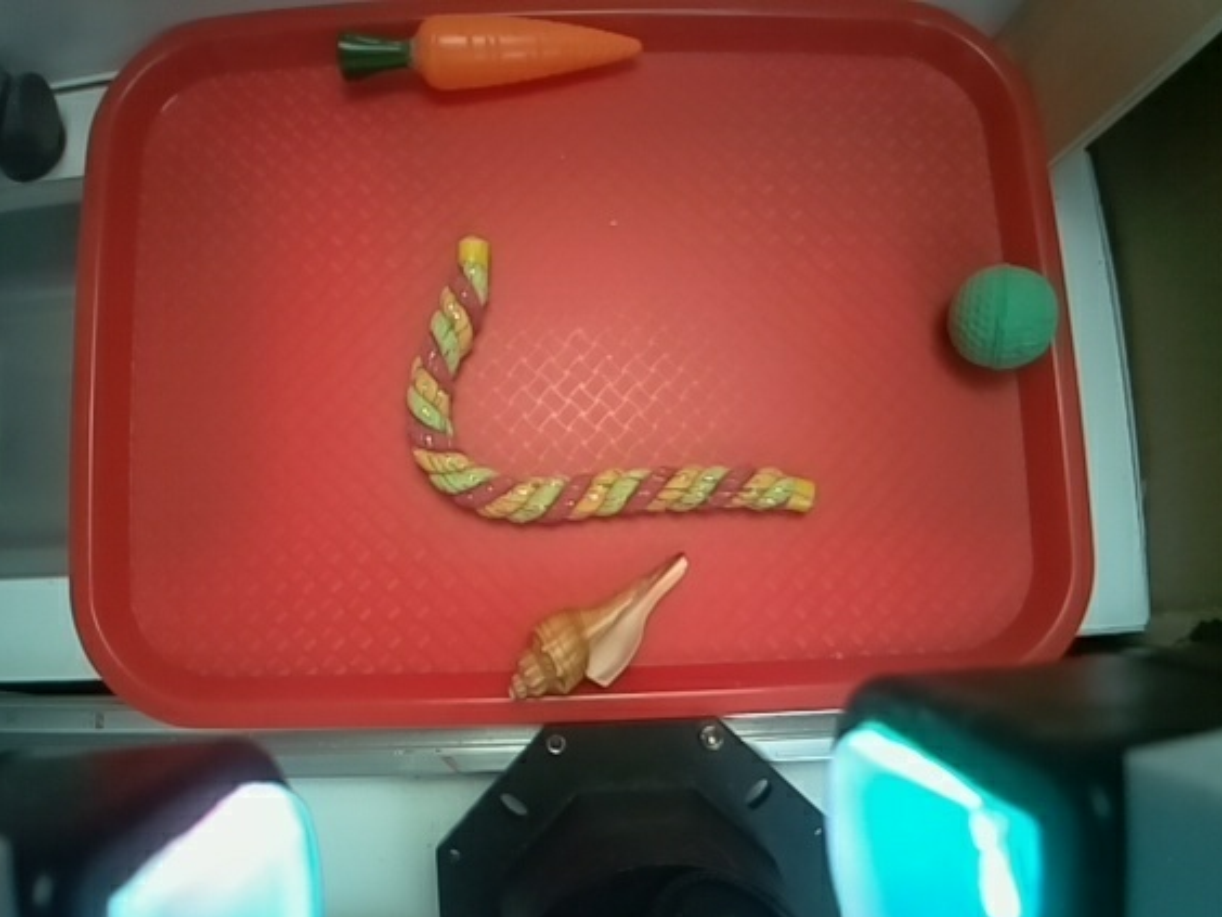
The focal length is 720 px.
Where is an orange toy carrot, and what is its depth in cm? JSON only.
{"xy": [499, 48], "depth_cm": 30.5}
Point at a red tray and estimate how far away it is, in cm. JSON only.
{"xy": [243, 326], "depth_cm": 30.8}
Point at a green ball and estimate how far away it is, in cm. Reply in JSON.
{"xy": [1002, 319], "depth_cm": 28.5}
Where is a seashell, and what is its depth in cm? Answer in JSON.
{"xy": [594, 629], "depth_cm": 27.8}
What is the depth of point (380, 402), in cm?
30.5
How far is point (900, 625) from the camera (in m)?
0.299
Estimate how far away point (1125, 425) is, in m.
0.311
